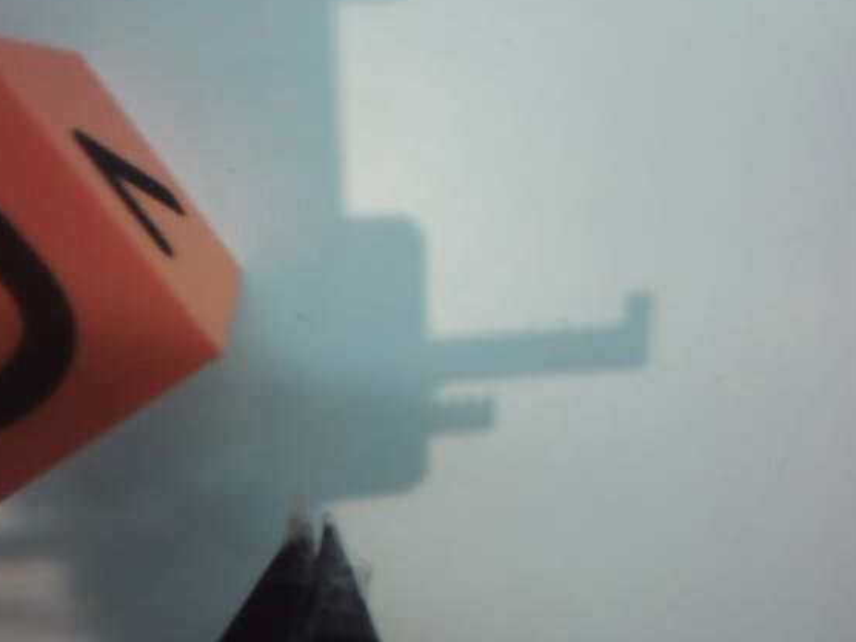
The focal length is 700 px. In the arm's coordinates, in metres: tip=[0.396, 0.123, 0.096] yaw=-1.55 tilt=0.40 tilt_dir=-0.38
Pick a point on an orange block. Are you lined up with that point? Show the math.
Orange block: pixel (57, 284)
Where the gripper would land: (300, 385)
Offset right in the picture ≈ -0.033 m
Offset up in the picture ≈ 0.035 m
Picture right, in the arm's axes = (cos(yaw), sin(yaw)) = (cos(-1.55), sin(-1.55)) = (0.021, -1.000)
Picture up, in the arm's axes = (-sin(yaw), cos(yaw)) = (1.000, 0.021)
Move = offset right * picture right + offset up * picture up = -0.033 * (0.021, -1.000) + 0.035 * (1.000, 0.021) = (0.034, 0.034) m
Goal = tip + move = (0.396, 0.123) + (0.034, 0.034) = (0.430, 0.157) m
Length of the move = sqrt(0.034^2 + 0.034^2) = 0.048 m
Lined up (within 0.02 m)? 0.048 >= 0.02, so no
